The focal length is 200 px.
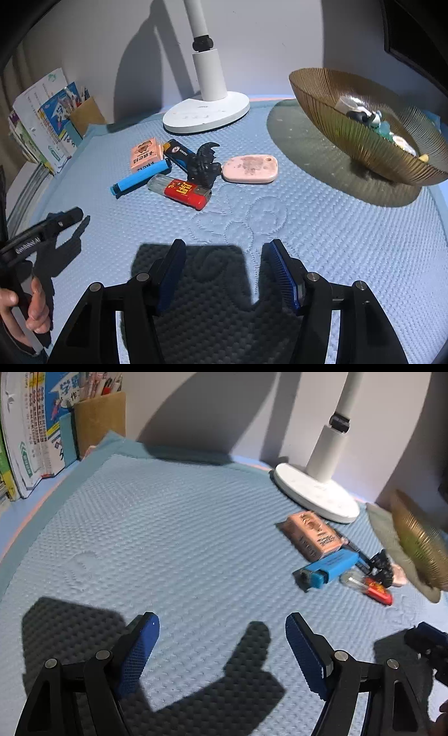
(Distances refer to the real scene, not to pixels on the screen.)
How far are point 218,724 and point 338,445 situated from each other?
0.368 meters

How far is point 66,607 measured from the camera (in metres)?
0.103

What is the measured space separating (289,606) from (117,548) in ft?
0.476

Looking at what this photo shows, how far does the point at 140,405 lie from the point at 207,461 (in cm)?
18.7

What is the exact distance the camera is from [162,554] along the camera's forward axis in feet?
0.501

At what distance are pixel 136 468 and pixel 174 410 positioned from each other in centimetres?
15.5

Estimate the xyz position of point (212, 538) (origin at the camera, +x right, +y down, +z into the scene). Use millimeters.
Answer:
(-10, -14, 175)

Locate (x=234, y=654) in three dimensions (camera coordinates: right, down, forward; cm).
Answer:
(0.7, 6.3, 11.3)

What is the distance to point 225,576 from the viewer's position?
152 mm

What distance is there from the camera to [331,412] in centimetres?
26.1

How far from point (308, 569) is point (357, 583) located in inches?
2.80

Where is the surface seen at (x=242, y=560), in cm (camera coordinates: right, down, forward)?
(1.5, 0.5, 16.5)

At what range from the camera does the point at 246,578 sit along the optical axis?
154 mm

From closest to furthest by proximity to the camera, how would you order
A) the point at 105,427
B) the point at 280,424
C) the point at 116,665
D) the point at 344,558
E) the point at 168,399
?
the point at 116,665 → the point at 344,558 → the point at 105,427 → the point at 168,399 → the point at 280,424

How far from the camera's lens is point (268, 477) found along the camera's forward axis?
286 mm

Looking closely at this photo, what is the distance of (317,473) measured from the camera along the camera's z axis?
0.955ft

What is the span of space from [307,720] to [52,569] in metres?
0.220

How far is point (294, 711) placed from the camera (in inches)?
3.56

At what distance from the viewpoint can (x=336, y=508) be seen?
0.800ft

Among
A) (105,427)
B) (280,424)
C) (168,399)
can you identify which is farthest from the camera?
(280,424)

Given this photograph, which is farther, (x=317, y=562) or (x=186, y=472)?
(x=186, y=472)

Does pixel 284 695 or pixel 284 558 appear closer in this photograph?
pixel 284 695
